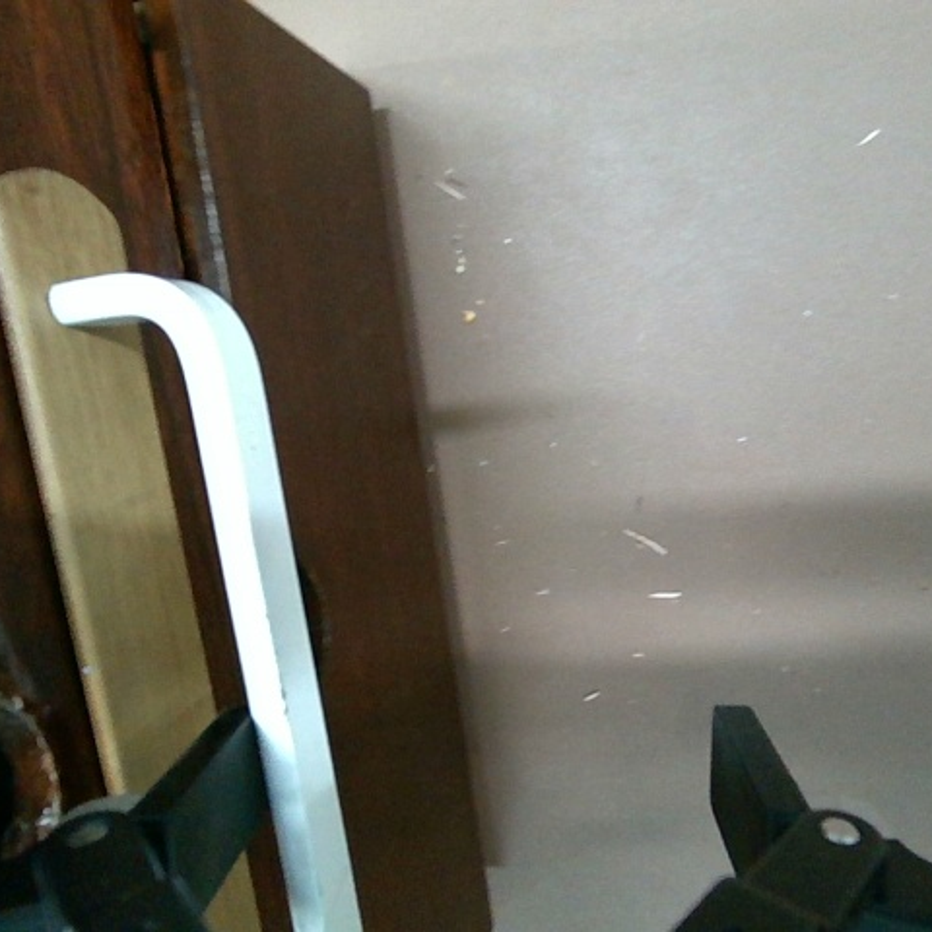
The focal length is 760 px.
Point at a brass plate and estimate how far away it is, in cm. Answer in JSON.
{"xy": [94, 527], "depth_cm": 13.5}
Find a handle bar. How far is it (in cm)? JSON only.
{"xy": [257, 564], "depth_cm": 12.7}
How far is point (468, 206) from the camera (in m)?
0.262
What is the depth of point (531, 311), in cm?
26.2
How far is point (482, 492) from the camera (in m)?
0.279
